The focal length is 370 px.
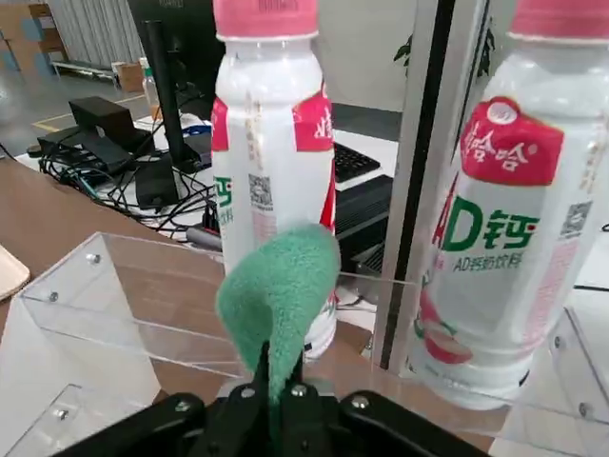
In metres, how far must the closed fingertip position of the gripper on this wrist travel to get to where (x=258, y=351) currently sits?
0.01

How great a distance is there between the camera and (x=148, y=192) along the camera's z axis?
76.2 cm

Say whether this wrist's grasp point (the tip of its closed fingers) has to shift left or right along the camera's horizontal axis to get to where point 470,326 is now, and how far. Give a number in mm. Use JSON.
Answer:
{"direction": "right", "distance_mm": 85}

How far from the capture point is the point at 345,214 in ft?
2.04

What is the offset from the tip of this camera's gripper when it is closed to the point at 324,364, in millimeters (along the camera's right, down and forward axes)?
(20, 29, 73)

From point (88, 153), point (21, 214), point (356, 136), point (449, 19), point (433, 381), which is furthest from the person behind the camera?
point (356, 136)

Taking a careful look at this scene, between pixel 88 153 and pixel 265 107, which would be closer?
pixel 265 107

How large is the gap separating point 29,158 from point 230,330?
110.9 centimetres

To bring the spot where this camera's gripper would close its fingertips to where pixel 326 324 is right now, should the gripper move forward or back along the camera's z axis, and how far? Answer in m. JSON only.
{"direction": "forward", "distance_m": 0.055}

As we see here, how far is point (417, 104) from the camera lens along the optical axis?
0.26 m

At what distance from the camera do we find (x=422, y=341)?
0.20 metres

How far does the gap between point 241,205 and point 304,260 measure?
0.04m

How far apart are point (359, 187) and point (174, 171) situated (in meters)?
0.47

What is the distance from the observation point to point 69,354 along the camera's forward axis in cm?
28.2

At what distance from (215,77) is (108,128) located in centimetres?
32.2

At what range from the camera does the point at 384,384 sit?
0.707ft

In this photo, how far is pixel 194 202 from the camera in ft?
2.55

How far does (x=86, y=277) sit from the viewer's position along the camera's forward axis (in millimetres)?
285

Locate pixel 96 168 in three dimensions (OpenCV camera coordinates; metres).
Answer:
(-0.469, -0.137, 0.821)

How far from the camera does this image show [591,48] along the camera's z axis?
0.368 feet

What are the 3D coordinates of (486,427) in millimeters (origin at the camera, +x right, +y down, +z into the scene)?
(95, 104, 193)

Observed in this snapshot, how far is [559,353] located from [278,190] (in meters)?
0.20

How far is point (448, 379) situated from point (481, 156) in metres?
0.12

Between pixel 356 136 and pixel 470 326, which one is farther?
pixel 356 136

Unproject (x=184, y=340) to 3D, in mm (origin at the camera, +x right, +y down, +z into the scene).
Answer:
(-72, 65, 218)

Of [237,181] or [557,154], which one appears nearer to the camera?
[557,154]

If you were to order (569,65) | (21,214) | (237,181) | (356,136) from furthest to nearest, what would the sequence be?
(356,136) > (21,214) > (237,181) > (569,65)
